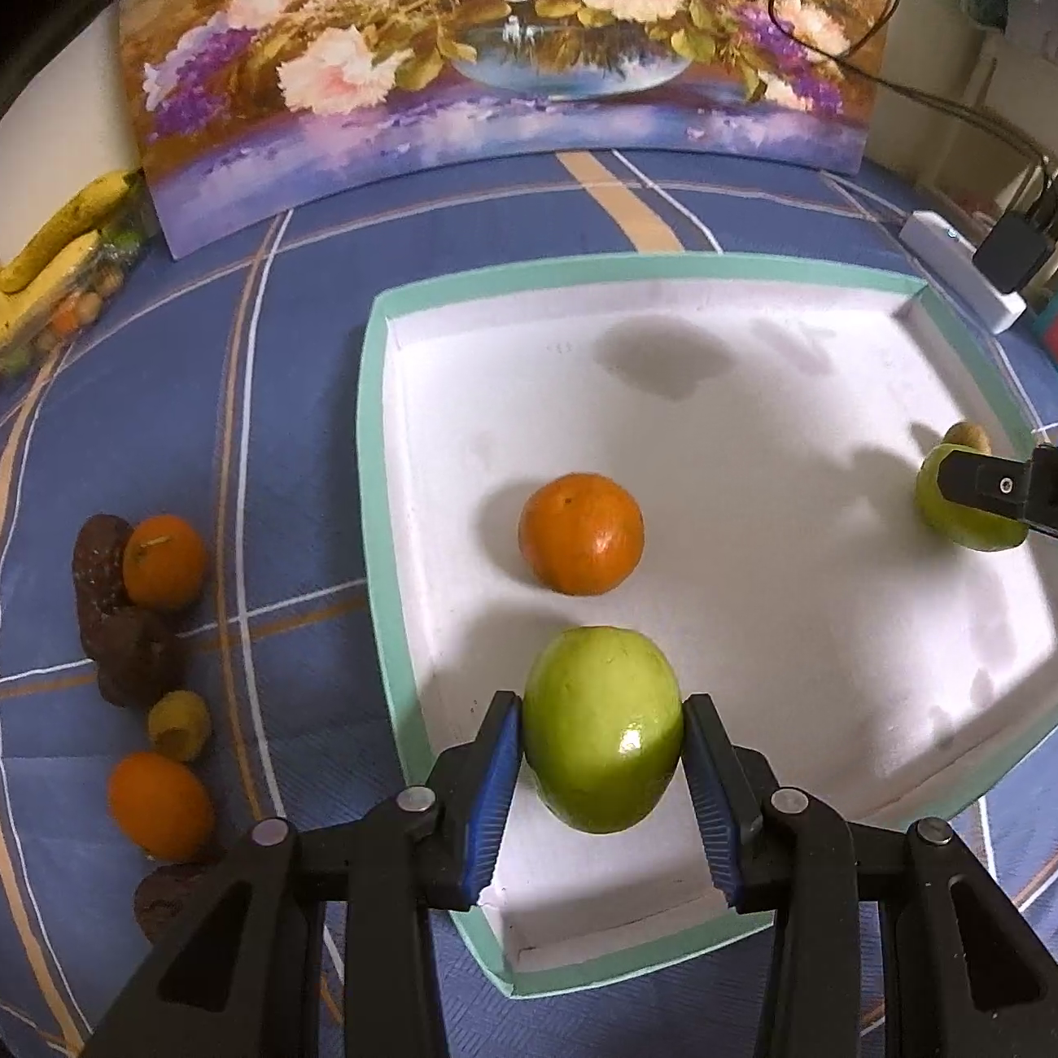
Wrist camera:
In this picture, how far from the camera is the small yellow fruit at pixel x=178, y=718? Measure in inches.
The camera is 4.3 inches from the small yellow fruit at pixel x=178, y=718.
open gripper how much for the green apple at pixel x=603, y=703? Measure in inches.
1.3 inches wide.
Please give distance of the small yellow fruit at pixel x=178, y=718 from the green apple at pixel x=603, y=703. Measure in inches.
roughly 5.2 inches
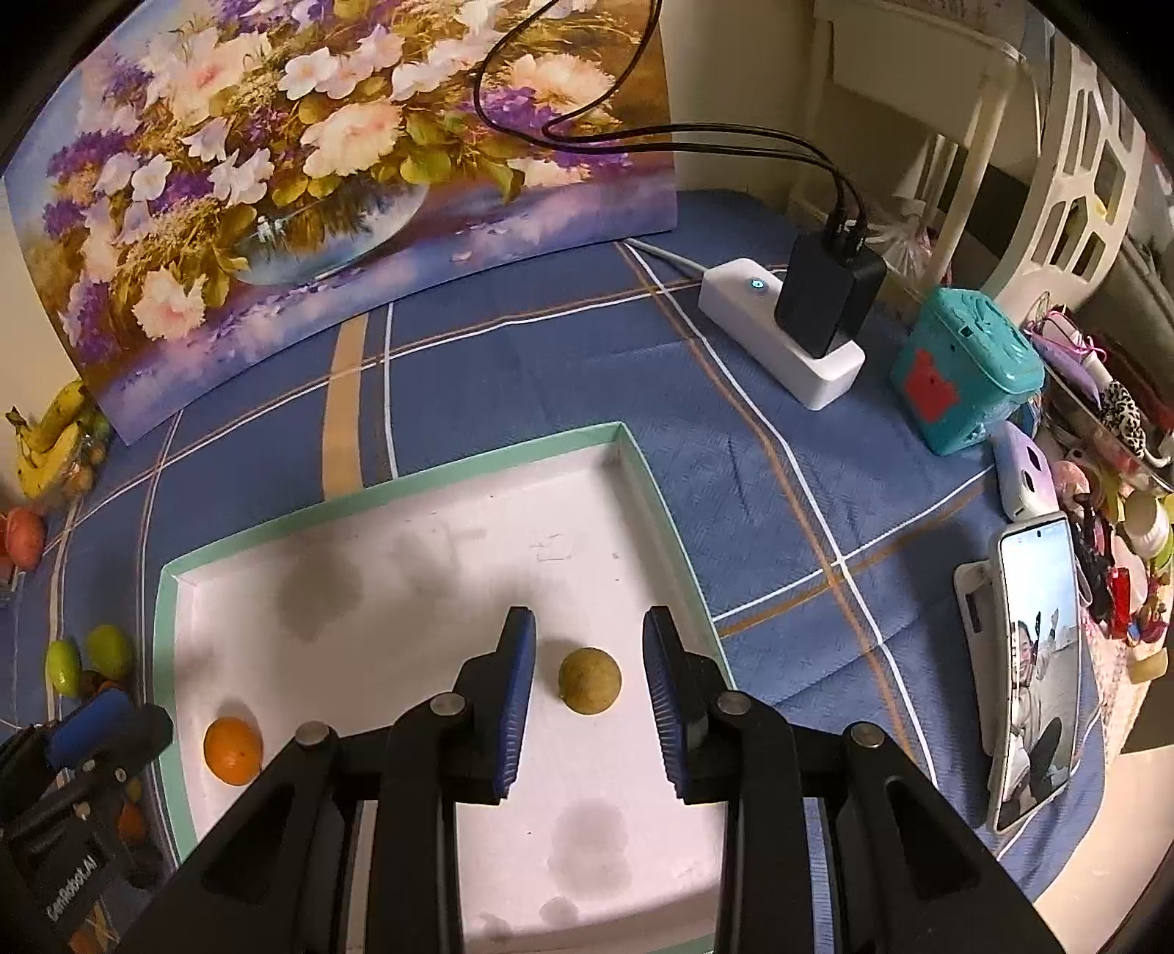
In this picture, how far from the camera is the small brownish-green round fruit at pixel x=588, y=674? Measure in inches.
The camera is 6.3 inches from the small brownish-green round fruit at pixel x=588, y=674.
open gripper how much for the small brownish-green round fruit at pixel x=588, y=674? Measure in inches.
0.9 inches wide.
Please give distance of the power strip at pixel x=739, y=293 from the small brownish-green round fruit at pixel x=588, y=674. Measure in inches.
roughly 9.4 inches
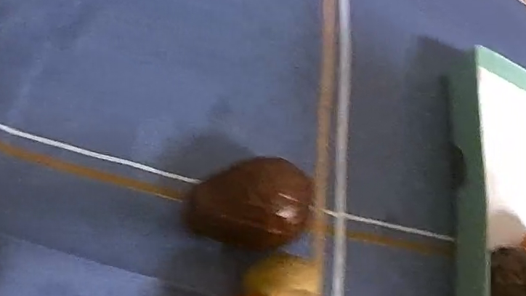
In this picture, how far from the camera is the wrinkled dark avocado at pixel x=258, y=202? Measure in inches.
The camera is 5.8 inches from the wrinkled dark avocado at pixel x=258, y=202.
open gripper how much for the wrinkled dark avocado at pixel x=258, y=202? Measure in inches.
1.6 inches wide.
